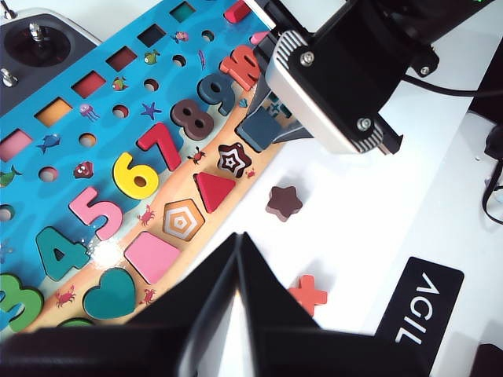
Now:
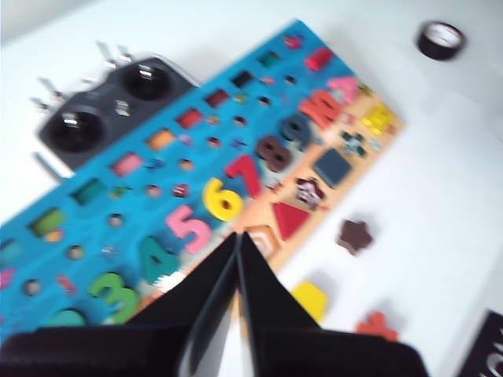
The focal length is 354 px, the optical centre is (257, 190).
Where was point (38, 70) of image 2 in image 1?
out of view
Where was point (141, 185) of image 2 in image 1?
[34, 168]
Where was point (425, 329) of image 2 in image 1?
[353, 287]
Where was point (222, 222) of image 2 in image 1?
[137, 201]
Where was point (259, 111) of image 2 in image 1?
[173, 72]
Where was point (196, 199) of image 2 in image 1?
[104, 178]
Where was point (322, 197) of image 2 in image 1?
[248, 163]
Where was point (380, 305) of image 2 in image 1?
[310, 267]
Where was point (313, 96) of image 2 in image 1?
[233, 53]
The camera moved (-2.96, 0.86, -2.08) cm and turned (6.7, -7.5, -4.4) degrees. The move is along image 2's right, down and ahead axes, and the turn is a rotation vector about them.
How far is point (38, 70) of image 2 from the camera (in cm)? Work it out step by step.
Match in image 1: out of view, so can't triangulate
Estimated depth ≈ 45.4 cm
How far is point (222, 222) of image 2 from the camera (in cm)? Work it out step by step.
Match in image 1: (137, 201)
Lens distortion: small
Without the rotation = (137, 201) rotated by (-6.7, 7.5, 4.4) degrees = (184, 234)
Disparity in x = 184 - 222 = -38 px
Pixels from centre = 184 - 257 = -73 px
Depth = (focal length × move right - pixels from centre × move ahead) / disparity = (354 × (-2.96) - (-73) × (-2.08)) / (-38) = (-1047.84 - 151.84) / (-38) = -1199.68 / (-38) = 31.6 cm
